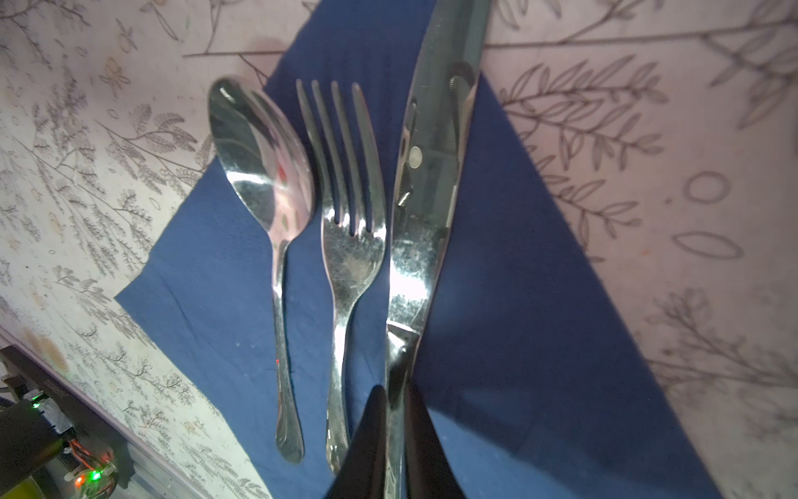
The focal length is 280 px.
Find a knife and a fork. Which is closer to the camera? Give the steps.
Knife: pixel (439, 108), depth ≈ 6.6 cm
Fork: pixel (353, 243), depth ≈ 8.7 cm
Compare the depths: 6.6 < 8.7
Closer to the camera: knife
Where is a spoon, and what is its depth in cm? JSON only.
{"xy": [259, 146], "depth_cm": 7.6}
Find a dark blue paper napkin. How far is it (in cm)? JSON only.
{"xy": [555, 421], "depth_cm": 8.1}
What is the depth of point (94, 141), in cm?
13.0
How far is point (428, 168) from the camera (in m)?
0.071
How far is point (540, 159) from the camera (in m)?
0.064
